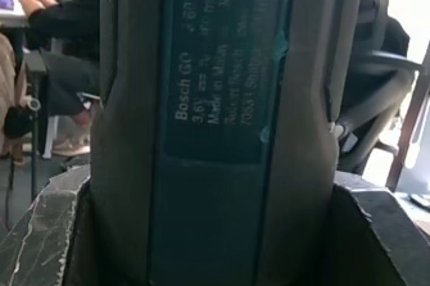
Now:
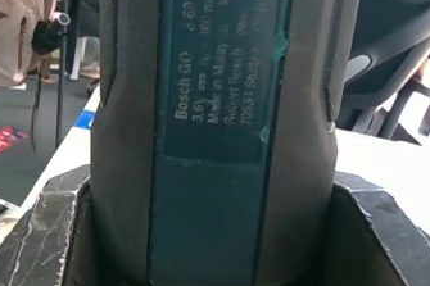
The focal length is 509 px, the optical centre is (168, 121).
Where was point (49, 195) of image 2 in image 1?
on the gripper
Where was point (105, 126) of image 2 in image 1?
on the gripper
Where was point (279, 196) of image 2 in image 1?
on the gripper
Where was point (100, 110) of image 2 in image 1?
on the gripper
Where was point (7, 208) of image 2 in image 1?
out of view
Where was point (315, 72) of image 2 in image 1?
on the gripper
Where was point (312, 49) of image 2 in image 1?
on the gripper
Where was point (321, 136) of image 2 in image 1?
on the gripper
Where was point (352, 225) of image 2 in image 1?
on the gripper
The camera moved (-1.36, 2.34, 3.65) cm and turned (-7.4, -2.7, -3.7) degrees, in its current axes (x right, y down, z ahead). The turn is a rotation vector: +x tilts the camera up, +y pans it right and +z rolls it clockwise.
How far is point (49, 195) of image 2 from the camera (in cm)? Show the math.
Same point in image 1: it moves with the camera, so can't triangulate
Depth by eye ~ 7.7 cm
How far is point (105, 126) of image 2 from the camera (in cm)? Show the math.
Same point in image 1: it moves with the camera, so can't triangulate
Depth by eye ~ 6.9 cm
